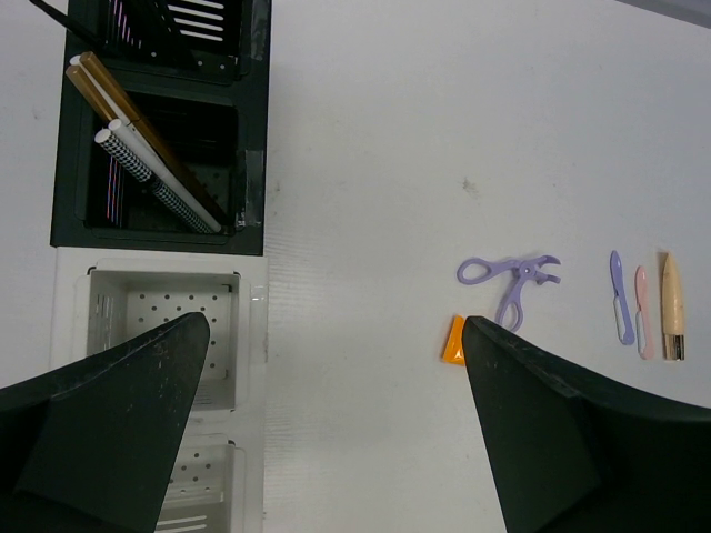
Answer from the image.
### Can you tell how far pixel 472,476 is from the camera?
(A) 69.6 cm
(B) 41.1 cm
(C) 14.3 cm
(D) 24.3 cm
B

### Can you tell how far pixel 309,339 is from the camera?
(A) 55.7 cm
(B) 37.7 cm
B

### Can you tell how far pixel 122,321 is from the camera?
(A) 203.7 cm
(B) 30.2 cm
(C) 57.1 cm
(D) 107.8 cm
B

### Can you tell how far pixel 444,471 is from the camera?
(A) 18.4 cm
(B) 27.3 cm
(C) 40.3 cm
C

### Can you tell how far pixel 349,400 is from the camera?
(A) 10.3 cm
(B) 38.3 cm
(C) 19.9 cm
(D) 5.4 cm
B

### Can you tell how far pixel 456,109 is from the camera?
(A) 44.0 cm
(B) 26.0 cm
A

